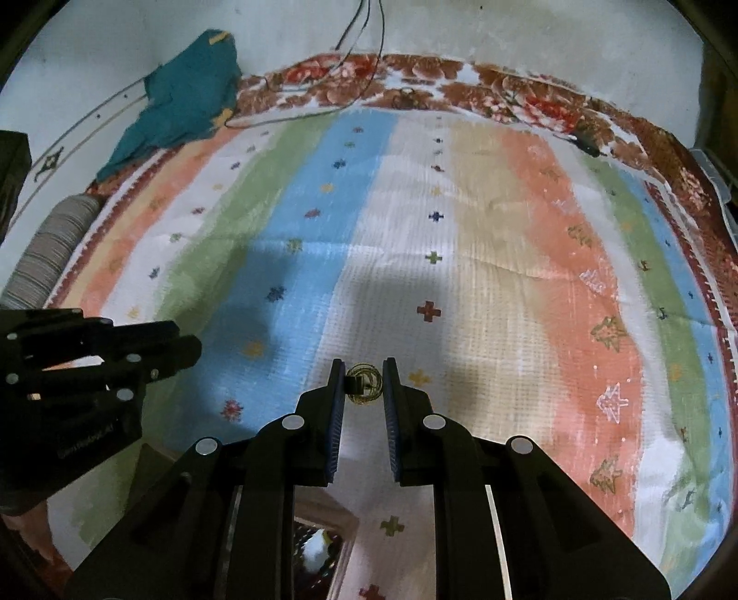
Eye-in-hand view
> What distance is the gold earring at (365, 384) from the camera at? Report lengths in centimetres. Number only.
11.5
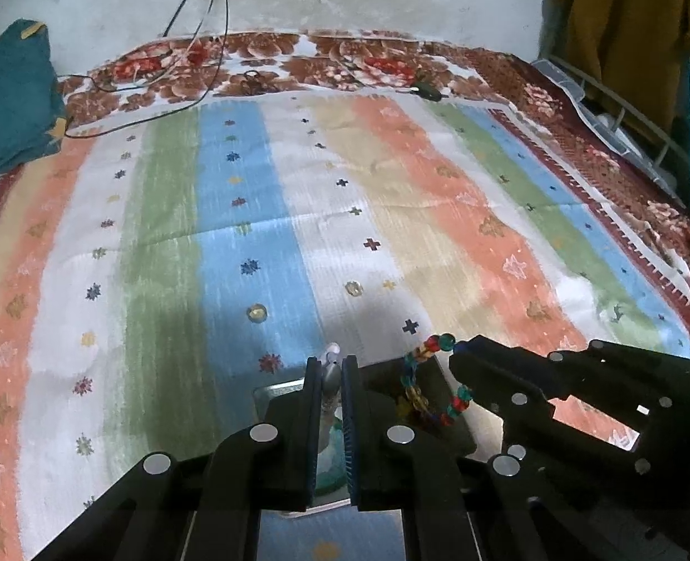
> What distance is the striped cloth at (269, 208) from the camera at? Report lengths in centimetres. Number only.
42.1
